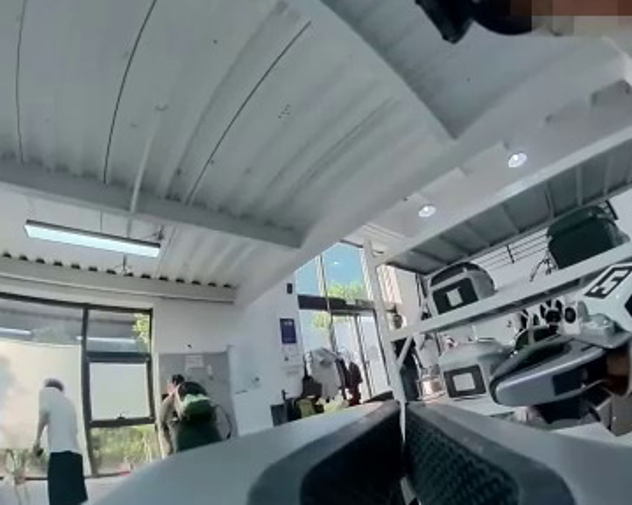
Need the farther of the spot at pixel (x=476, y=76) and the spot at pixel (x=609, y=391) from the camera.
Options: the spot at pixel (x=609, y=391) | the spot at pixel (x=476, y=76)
the spot at pixel (x=476, y=76)
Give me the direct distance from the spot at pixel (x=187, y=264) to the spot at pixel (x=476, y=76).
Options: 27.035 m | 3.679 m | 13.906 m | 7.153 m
3.679 m
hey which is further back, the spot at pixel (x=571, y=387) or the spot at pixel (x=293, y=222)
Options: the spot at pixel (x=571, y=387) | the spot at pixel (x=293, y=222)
the spot at pixel (x=293, y=222)
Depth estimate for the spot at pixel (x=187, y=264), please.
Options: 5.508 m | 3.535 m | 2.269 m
3.535 m
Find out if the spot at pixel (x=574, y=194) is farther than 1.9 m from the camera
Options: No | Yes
No
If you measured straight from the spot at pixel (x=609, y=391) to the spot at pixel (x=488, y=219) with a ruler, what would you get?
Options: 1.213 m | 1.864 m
1.213 m
